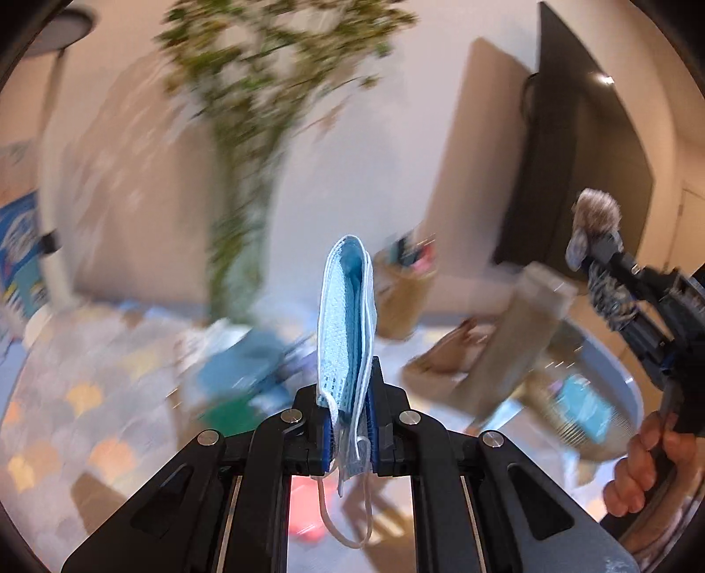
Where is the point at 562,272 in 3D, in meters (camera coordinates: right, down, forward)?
(0.458, -0.046, 0.455)

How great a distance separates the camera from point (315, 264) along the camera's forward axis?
0.419 m

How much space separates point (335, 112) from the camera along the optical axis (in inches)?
12.17

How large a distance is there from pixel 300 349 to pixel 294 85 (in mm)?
286

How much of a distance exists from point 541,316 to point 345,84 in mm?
374

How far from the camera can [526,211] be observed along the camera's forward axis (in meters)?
0.349

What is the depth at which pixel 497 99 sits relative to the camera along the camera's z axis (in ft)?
1.114

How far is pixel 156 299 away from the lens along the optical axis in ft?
1.193

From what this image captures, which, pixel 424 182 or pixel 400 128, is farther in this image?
pixel 424 182

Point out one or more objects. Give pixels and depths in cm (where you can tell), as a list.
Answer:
- leafy plant (251, 110): 21.4 cm
- folded light-blue face mask (346, 318): 11.0 cm
- plush (597, 212)
- patterned play mat (79, 397)
- cluttered low table (617, 375)
- dark screen (582, 146)

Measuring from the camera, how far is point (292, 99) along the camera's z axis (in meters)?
0.235

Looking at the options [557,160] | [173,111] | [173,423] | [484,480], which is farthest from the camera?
[557,160]

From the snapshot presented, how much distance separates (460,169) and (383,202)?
154mm

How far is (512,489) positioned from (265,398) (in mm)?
212

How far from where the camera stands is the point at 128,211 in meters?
0.285

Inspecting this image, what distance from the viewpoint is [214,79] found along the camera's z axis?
0.580 feet

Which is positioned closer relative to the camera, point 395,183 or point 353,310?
point 353,310

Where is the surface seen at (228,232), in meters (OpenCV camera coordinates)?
(-0.145, -0.072, 0.292)
